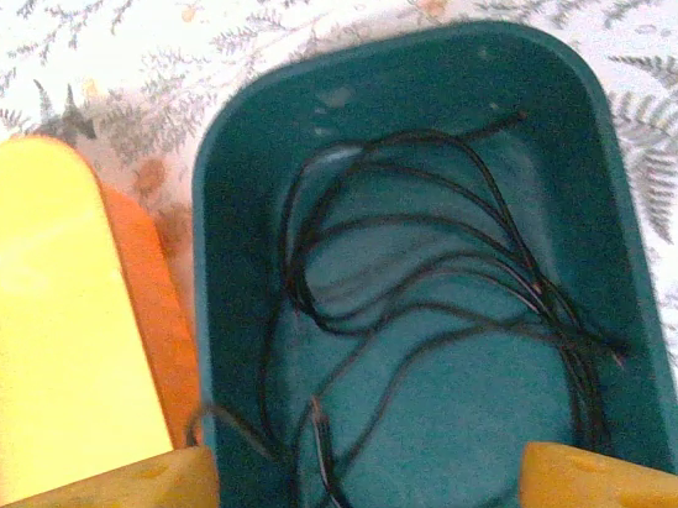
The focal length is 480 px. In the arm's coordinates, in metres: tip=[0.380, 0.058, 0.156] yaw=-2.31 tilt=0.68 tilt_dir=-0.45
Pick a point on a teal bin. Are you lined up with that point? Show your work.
Teal bin: pixel (437, 472)
Spot straight below the gripper: (434, 422)
Offset right in the picture ≈ 0.001 m
Offset up in the picture ≈ -0.022 m
Picture right, in the arm's axes = (cos(yaw), sin(yaw)) = (cos(-2.31), sin(-2.31)) = (-0.674, -0.739)
Picture up, in the arm's axes = (-sin(yaw), cos(yaw)) = (0.739, -0.674)
Move = offset right × picture right + offset up × picture up = 0.001 × (-0.674, -0.739) + (-0.022) × (0.739, -0.674) = (-0.017, 0.014) m
Goal = tip + move = (0.380, 0.058) + (-0.017, 0.014) = (0.363, 0.072) m
Length of the move = √((-0.017)² + 0.014²) = 0.022 m
Lined up (within 0.02 m)? 0.022 ≥ 0.02, so no
